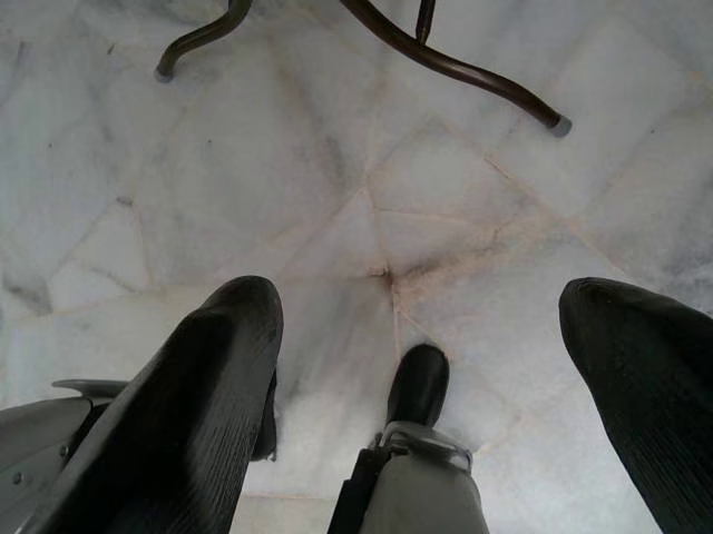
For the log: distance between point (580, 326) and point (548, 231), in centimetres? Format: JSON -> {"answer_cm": 57.6}
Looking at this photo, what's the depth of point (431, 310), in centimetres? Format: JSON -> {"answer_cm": 64.1}
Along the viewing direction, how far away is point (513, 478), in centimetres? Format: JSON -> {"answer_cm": 60.3}
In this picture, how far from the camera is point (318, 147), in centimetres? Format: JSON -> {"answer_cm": 69.7}
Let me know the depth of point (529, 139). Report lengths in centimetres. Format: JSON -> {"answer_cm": 63.6}
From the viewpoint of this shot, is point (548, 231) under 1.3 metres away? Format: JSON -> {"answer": true}
